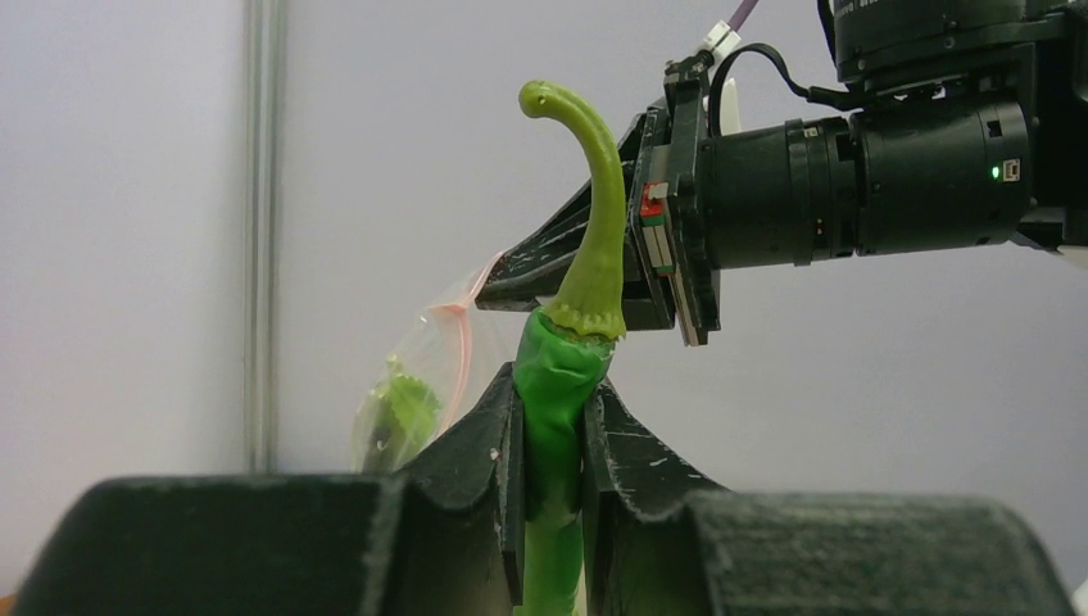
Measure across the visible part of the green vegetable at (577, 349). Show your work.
True size ≈ 1.9 cm
Edge pixels: (519, 348), (613, 350)
Apparent size = sqrt((613 - 519)^2 + (350 - 348)^2) = 94 px
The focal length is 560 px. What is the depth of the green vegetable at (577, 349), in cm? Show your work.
Depth = focal length * true size / apparent size = 560 * 1.9 / 94 = 11.3 cm
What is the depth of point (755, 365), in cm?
60.5
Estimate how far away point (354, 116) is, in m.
0.699
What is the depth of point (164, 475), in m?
0.670
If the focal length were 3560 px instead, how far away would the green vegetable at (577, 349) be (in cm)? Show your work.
Depth = focal length * true size / apparent size = 3560 * 1.9 / 94 = 72.0 cm
